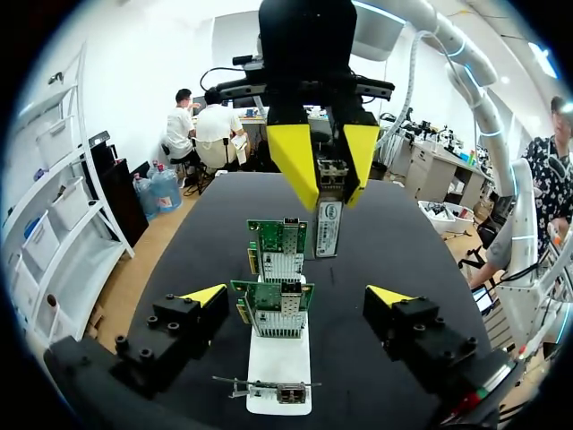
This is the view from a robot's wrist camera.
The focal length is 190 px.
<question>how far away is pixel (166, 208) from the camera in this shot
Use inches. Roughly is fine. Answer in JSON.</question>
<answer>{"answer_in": 64}</answer>
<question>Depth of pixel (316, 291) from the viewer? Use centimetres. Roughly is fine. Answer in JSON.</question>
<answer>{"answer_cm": 30}</answer>
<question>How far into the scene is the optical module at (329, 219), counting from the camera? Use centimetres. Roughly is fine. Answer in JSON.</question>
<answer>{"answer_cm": 10}</answer>
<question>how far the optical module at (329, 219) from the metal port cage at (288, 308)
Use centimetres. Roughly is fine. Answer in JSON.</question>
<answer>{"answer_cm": 10}</answer>
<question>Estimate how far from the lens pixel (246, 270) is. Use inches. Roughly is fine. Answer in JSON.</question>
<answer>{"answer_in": 13}</answer>
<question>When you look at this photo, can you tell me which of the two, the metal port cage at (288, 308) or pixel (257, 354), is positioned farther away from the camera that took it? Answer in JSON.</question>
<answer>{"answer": "pixel (257, 354)"}</answer>
